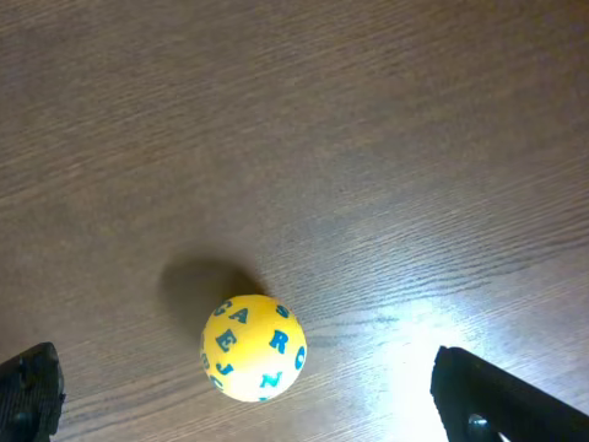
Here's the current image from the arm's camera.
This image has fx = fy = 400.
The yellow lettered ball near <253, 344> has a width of 2.5 inches.
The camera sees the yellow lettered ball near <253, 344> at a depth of 8.9 inches.
